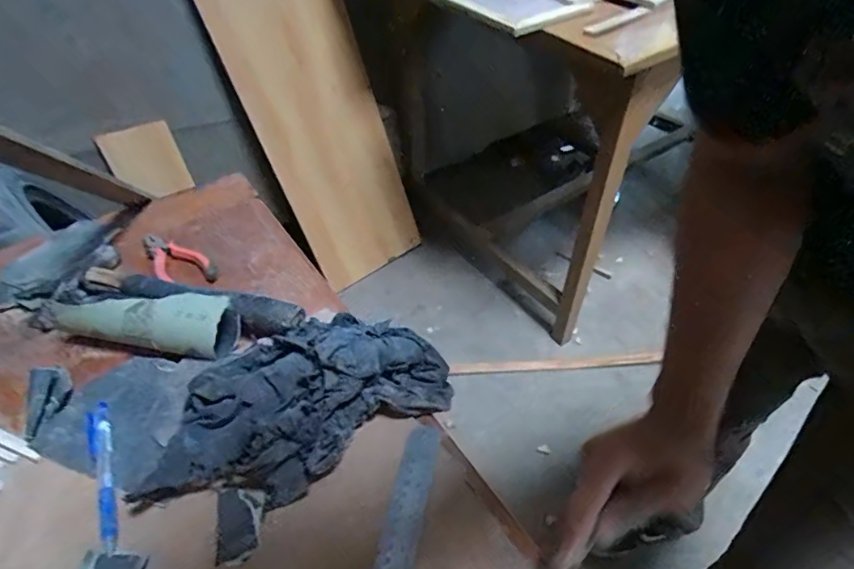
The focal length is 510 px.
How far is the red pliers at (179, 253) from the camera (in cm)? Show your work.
Edge pixels: (143, 246), (218, 273)
Actual span parallel to the image plane: about 8.8 cm
Span in the image = sqrt((218 - 143)^2 + (273 - 246)^2) = 80 px
Distance from the camera = focal length * actual span / span in the image = 510 * 8.8 / 80 = 56.1 cm
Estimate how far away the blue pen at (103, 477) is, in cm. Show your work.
Edge pixels: (96, 405), (109, 551)
Actual span parallel to the image plane: about 11.3 cm
Span in the image = sqrt((109 - 96)^2 + (551 - 405)^2) = 147 px
Distance from the camera = focal length * actual span / span in the image = 510 * 11.3 / 147 = 39.2 cm
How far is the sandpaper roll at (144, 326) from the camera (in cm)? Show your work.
Edge pixels: (40, 308), (218, 331)
Actual span parallel to the image plane: about 16.6 cm
Span in the image = sqrt((218 - 40)^2 + (331 - 308)^2) = 179 px
Distance from the camera = focal length * actual span / span in the image = 510 * 16.6 / 179 = 47.3 cm
